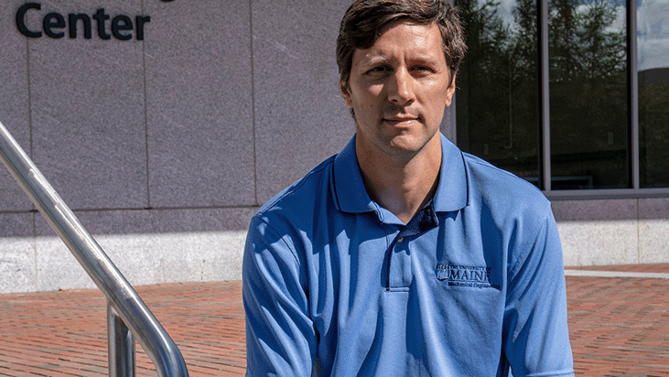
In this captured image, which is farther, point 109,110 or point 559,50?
point 559,50

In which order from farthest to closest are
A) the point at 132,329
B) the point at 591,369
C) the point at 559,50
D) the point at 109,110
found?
1. the point at 559,50
2. the point at 109,110
3. the point at 591,369
4. the point at 132,329

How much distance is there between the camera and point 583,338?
6859mm

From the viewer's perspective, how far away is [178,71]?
37.6 feet

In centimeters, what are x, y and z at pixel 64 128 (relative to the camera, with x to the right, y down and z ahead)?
(-241, -53, 1090)

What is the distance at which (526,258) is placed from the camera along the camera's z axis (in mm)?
2254

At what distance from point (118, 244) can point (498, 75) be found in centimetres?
474

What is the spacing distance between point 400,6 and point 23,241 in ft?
29.2

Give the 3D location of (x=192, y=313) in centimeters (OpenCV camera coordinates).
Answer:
(-102, 89, 874)

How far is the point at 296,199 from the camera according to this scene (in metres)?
2.27

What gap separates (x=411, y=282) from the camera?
2221 millimetres

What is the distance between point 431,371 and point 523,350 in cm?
18

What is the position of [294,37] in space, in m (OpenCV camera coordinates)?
(-0.40, -1.46, 12.05)

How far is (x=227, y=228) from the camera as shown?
459 inches

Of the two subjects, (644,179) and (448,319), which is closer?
(448,319)

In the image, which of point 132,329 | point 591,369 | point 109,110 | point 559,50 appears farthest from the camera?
point 559,50

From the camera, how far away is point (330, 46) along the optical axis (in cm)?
1225

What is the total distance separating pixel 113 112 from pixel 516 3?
483 cm

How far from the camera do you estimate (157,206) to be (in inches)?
446

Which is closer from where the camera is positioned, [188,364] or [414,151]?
[414,151]

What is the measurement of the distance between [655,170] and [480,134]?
218 cm

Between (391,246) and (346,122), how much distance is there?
1016 centimetres

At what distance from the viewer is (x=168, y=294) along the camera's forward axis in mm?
10407
